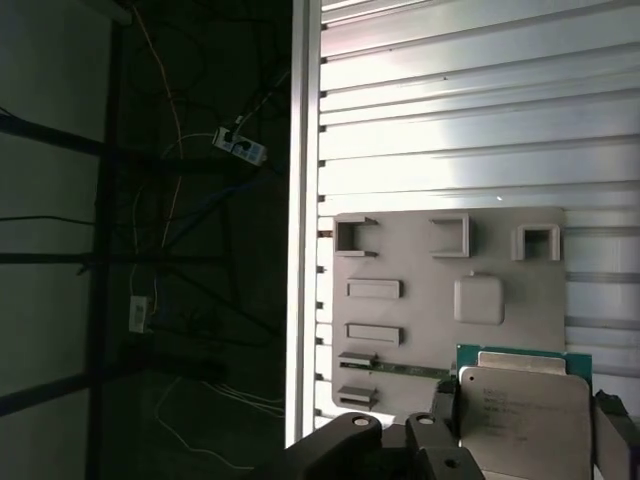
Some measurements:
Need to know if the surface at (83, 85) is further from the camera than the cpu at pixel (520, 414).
Yes.
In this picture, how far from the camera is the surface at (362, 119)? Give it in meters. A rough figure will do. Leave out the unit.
0.39
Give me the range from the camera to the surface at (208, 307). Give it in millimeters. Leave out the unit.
1352
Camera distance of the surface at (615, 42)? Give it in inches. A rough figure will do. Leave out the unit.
13
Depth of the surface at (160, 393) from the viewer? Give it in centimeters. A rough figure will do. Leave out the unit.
141
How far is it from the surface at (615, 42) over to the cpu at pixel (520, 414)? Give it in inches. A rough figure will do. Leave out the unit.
13
